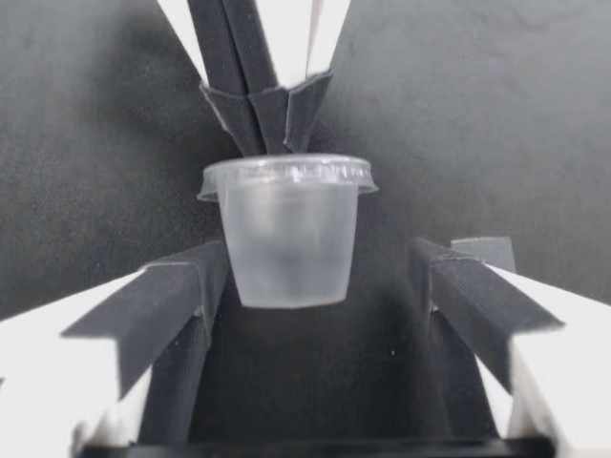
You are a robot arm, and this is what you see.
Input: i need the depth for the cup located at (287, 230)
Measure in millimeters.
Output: Approx. 128 mm
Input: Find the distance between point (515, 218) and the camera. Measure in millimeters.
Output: Approx. 181 mm
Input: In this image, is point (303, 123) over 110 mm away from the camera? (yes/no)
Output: Yes
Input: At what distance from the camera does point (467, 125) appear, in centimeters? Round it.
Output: Approx. 19 cm
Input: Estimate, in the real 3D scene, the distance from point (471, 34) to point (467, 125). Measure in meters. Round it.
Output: Approx. 0.03 m
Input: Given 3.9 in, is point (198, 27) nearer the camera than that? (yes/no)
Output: No
